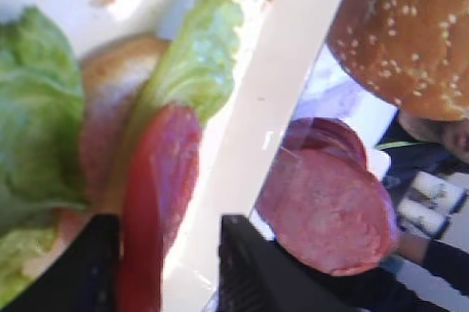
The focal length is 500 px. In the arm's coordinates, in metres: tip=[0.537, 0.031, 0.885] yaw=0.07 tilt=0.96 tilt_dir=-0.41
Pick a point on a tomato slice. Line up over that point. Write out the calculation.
Tomato slice: at (154, 221)
Spot straight below the gripper: (81, 190)
Offset right in the picture ≈ -0.003 m
Offset up in the picture ≈ 0.012 m, ignoring height (the point only appears below the landing spot because of the viewpoint)
Picture right, in the arm's axes = (cos(yaw), sin(yaw)) = (cos(0.07), sin(0.07)) = (0.998, 0.070)
Picture up, in the arm's axes = (-sin(yaw), cos(yaw)) = (-0.070, 0.998)
Move = offset right × picture right + offset up × picture up = -0.003 × (0.998, 0.070) + 0.012 × (-0.070, 0.998) = (-0.004, 0.012) m
Goal = tip + move = (0.537, 0.031) + (-0.004, 0.012) = (0.533, 0.043) m
Distance to move = √((-0.004)² + 0.012²) = 0.013 m
Lined up to begin with (within 0.02 m)? 0.013 < 0.02, so yes
